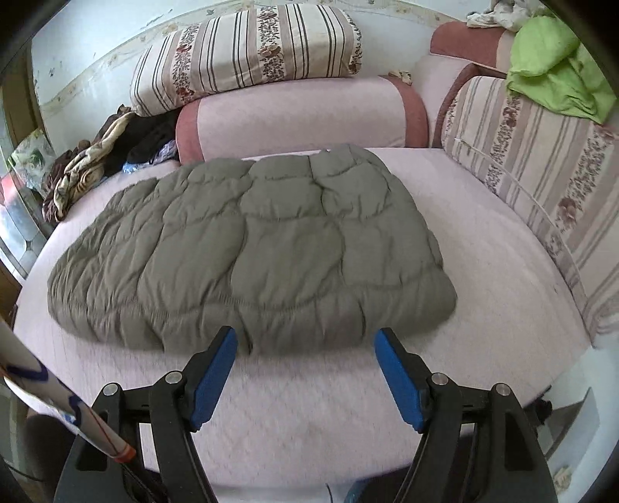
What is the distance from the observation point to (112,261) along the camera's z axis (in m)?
0.20

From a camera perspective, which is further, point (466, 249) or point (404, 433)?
point (466, 249)

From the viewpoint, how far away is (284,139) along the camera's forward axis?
61.1 cm

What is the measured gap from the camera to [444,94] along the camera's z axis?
51.0 cm

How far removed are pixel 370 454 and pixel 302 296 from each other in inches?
6.49

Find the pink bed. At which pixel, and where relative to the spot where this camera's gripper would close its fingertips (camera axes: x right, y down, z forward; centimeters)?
(483, 240), offset (31.1, -8.3, 20.3)

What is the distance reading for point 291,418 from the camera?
187mm

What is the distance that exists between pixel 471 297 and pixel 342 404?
0.696 ft

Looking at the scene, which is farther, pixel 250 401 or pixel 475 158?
pixel 475 158

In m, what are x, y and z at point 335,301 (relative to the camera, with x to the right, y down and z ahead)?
(0.023, 0.028, 0.189)

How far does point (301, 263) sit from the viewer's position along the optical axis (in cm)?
20.0

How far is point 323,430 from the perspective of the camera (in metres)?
0.18

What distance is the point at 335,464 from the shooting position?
16.0 cm

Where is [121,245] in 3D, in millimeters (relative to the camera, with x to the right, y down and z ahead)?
(-221, -25, 220)

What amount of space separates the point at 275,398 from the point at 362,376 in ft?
0.28

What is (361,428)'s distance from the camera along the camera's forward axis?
0.589 feet

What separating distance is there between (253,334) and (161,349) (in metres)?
0.12

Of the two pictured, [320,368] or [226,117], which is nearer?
[320,368]
